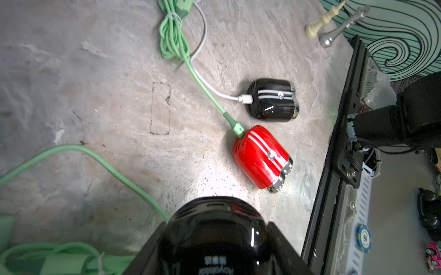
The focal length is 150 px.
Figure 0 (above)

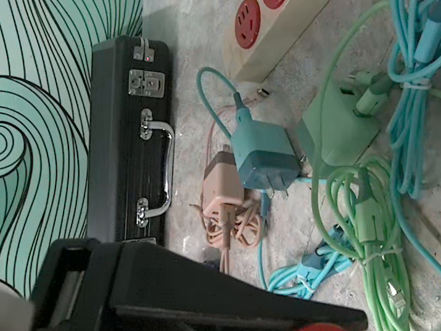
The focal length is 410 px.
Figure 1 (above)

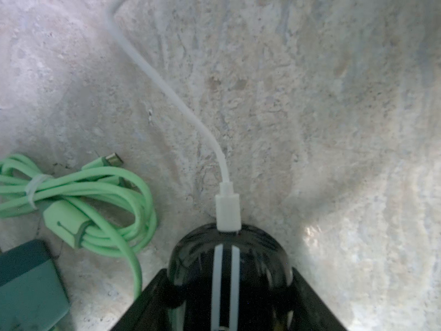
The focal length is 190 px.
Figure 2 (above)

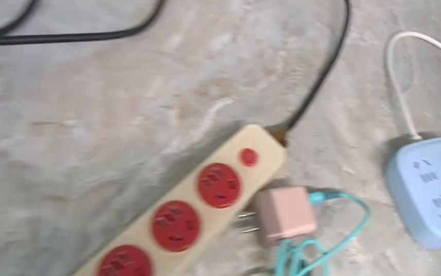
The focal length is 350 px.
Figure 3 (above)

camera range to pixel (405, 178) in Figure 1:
21.4 centimeters
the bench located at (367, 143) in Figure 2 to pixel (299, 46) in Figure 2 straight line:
5.4 centimeters
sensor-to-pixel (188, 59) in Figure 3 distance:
37.8 centimeters
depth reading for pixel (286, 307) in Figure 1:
13.7 centimeters
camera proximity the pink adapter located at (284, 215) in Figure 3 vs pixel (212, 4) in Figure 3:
the pink adapter located at (284, 215) in Figure 3
